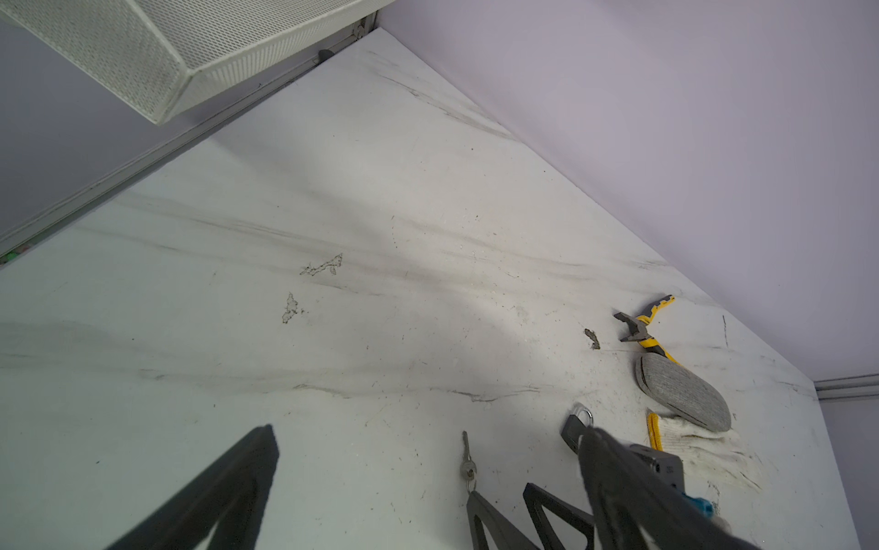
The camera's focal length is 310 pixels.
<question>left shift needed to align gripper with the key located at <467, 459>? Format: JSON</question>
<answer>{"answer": false}</answer>
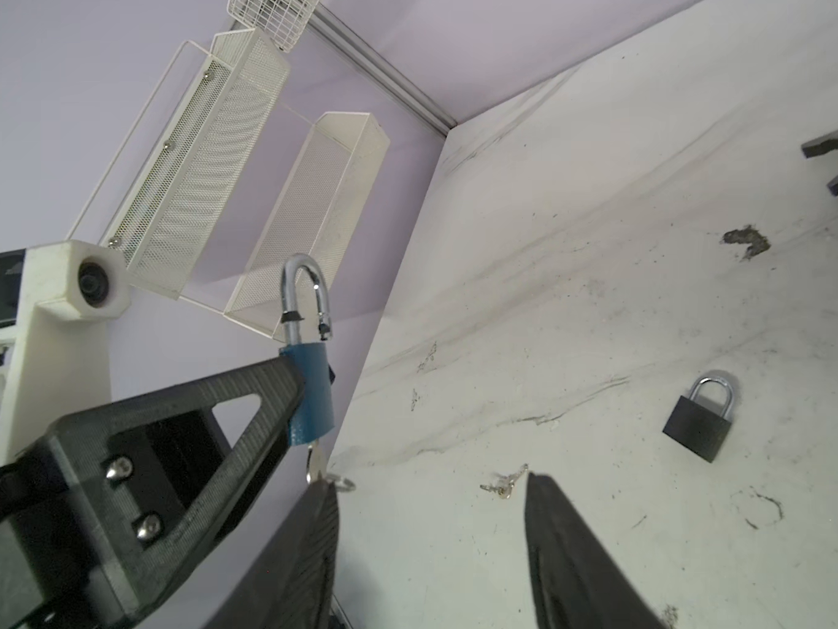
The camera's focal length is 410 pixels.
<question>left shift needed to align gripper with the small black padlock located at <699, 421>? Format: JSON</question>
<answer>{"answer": false}</answer>
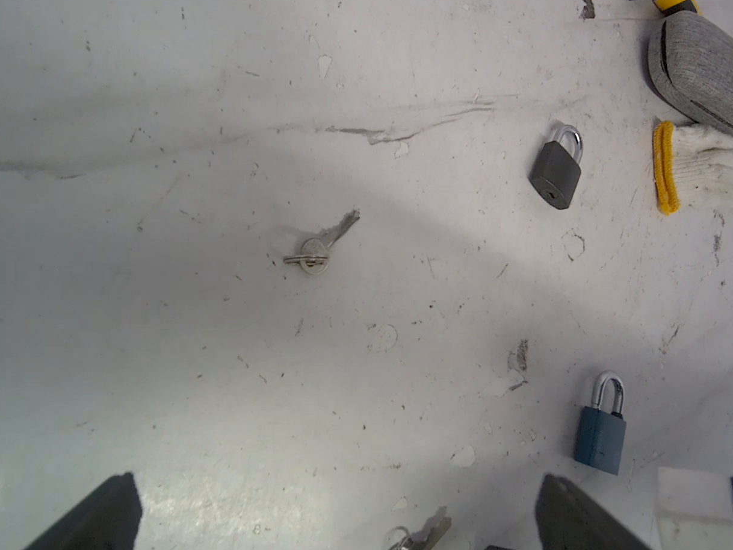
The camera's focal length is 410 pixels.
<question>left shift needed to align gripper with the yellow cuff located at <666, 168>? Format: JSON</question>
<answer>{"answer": false}</answer>
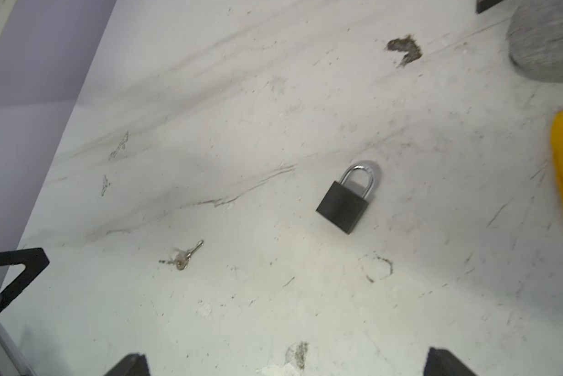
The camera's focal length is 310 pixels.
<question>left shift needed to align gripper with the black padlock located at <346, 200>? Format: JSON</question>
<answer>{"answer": false}</answer>
